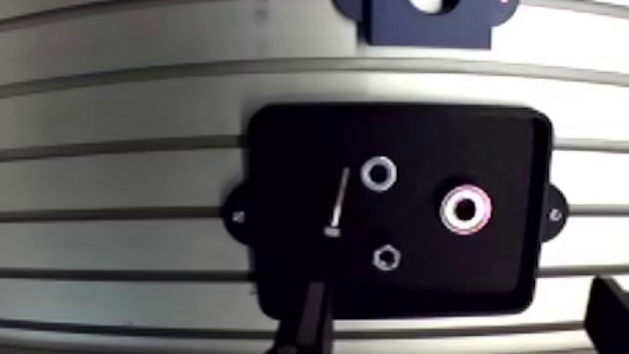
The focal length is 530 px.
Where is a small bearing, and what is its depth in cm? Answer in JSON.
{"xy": [380, 172], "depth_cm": 35.1}
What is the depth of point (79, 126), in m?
0.334
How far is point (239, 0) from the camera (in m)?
0.313
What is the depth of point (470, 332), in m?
0.410
